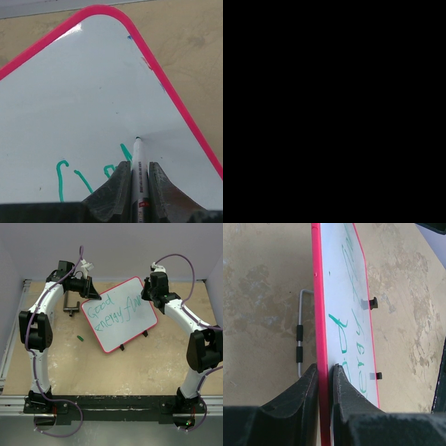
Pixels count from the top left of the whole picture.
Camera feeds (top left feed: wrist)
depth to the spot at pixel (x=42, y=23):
43 cm
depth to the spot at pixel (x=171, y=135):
18 cm
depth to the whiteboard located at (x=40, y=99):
17 cm
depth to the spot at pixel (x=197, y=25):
33 cm
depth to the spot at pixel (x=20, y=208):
4 cm
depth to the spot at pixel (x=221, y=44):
31 cm
